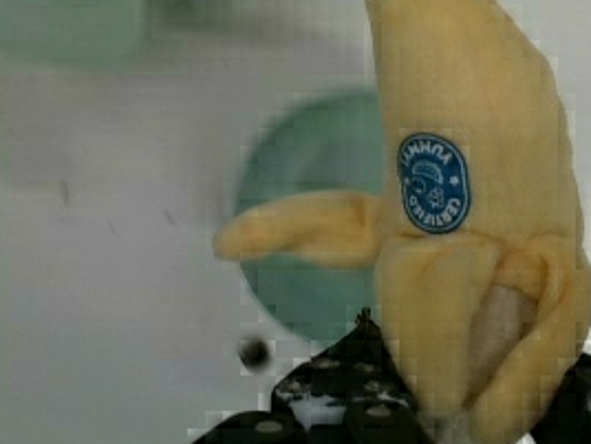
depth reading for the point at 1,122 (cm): 38
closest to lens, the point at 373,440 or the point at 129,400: point at 373,440
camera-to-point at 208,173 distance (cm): 38
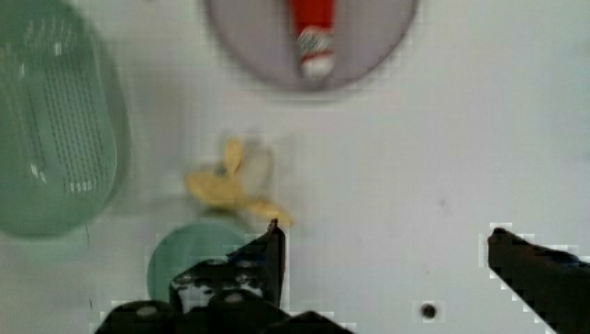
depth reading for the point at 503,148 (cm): 47
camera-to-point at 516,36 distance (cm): 47
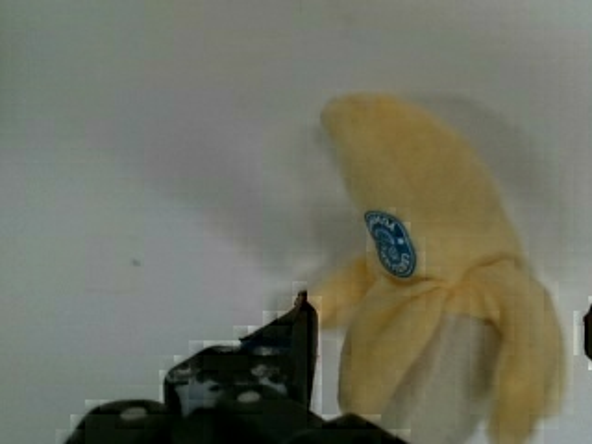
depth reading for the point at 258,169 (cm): 20
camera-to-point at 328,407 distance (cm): 20
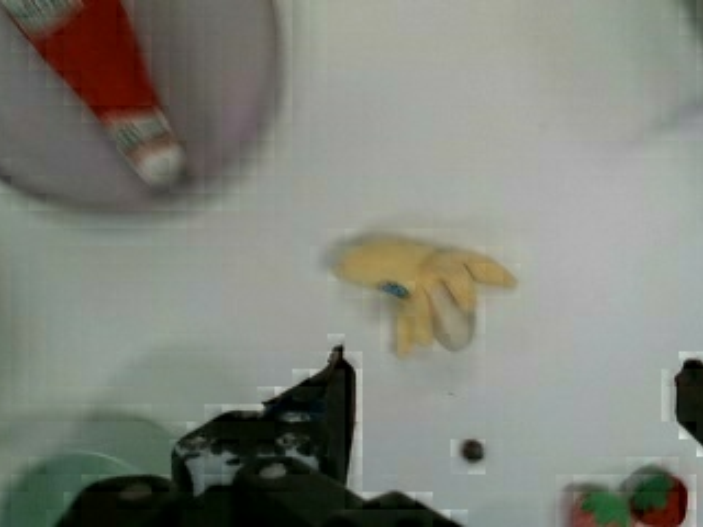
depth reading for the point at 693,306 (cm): 48
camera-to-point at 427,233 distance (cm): 50
